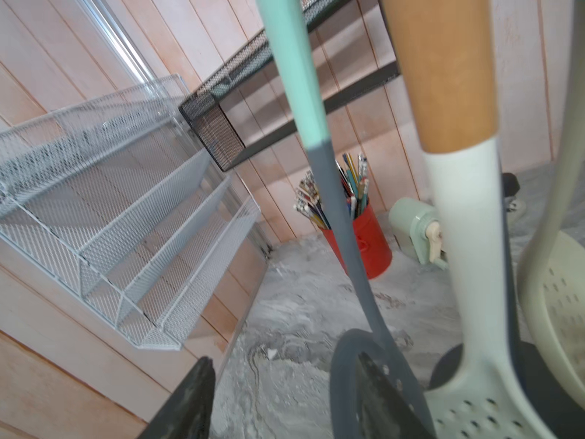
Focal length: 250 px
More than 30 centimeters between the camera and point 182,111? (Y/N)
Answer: Y
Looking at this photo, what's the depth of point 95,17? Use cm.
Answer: 48.3 centimeters
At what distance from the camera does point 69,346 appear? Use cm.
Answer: 35.3 centimeters
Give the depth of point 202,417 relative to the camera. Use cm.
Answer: 7.5 centimeters
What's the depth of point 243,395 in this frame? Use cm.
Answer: 38.4 centimeters
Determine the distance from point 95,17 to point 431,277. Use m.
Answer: 0.754 meters
